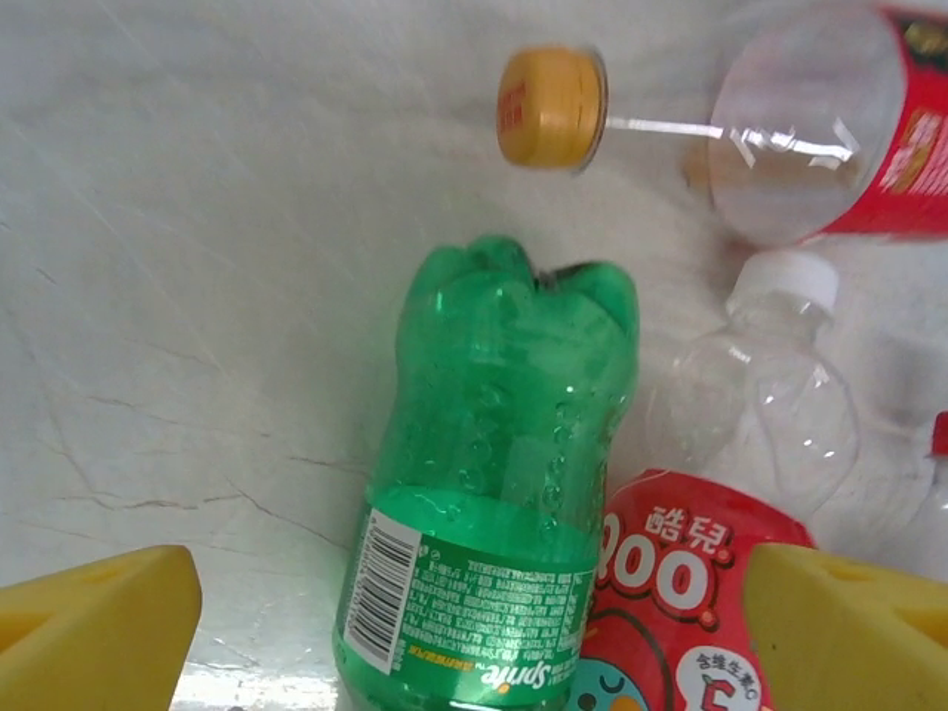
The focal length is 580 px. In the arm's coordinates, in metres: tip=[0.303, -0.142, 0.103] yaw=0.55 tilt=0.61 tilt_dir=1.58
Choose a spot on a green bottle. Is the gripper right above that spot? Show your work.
Green bottle: pixel (462, 615)
Spot straight below the gripper: (418, 532)
Gap right in the image ≈ 0.008 m
Gap up in the image ≈ -0.016 m
Image right, in the arm's axes = (cos(yaw), sin(yaw)) = (cos(0.55), sin(0.55)) = (0.853, 0.523)
Image up, in the arm's axes = (-sin(yaw), cos(yaw)) = (-0.523, 0.853)
Move = gap right × image right + gap up × image up = 0.008 × (0.853, 0.523) + (-0.016) × (-0.523, 0.853) = (0.015, -0.009) m
Target = tip + move = (0.303, -0.142) + (0.015, -0.009) = (0.318, -0.151) m
Length of the move = √(0.015² + (-0.009)²) = 0.017 m
Lined up (within 0.02 m)? 0.017 < 0.02, so yes
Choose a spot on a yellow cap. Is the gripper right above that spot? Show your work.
Yellow cap: pixel (551, 102)
Spot straight below the gripper: (418, 532)
Gap right in the image ≈ 0.033 m
Gap up in the image ≈ 0.100 m
Image right, in the arm's axes = (cos(yaw), sin(yaw)) = (cos(0.55), sin(0.55)) = (0.853, 0.523)
Image up, in the arm's axes = (-sin(yaw), cos(yaw)) = (-0.523, 0.853)
Move = gap right × image right + gap up × image up = 0.033 × (0.853, 0.523) + 0.100 × (-0.523, 0.853) = (-0.024, 0.103) m
Target = tip + move = (0.303, -0.142) + (-0.024, 0.103) = (0.279, -0.039) m
Length of the move = √((-0.024)² + 0.103²) = 0.106 m
Lined up (within 0.02 m)? 0.106 ≥ 0.02, so no
